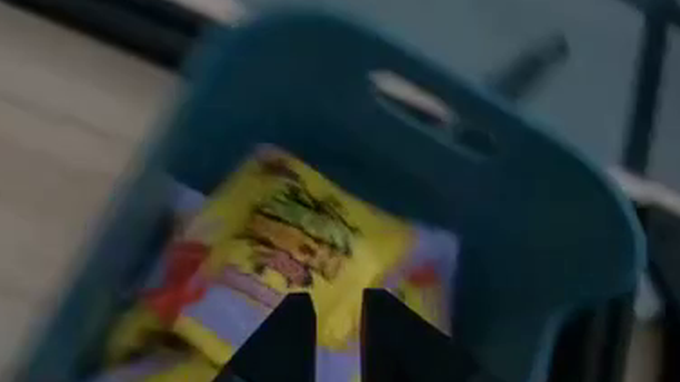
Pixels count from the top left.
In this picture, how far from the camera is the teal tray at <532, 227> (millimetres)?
209
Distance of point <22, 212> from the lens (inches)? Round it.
8
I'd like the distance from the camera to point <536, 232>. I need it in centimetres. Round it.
21
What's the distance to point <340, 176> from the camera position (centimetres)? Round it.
22
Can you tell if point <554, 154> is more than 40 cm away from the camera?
No
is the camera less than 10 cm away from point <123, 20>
No
